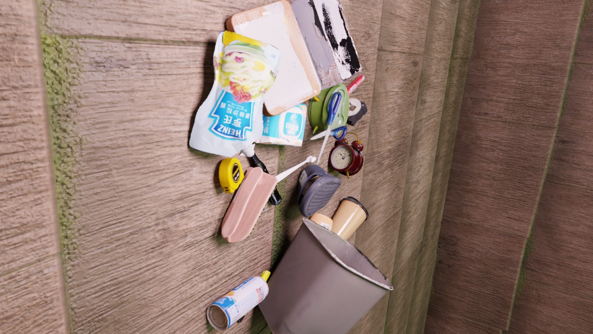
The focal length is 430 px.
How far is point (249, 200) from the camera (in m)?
0.76
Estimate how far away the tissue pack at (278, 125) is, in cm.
83.4
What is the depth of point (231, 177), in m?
0.74
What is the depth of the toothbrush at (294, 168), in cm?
96.5
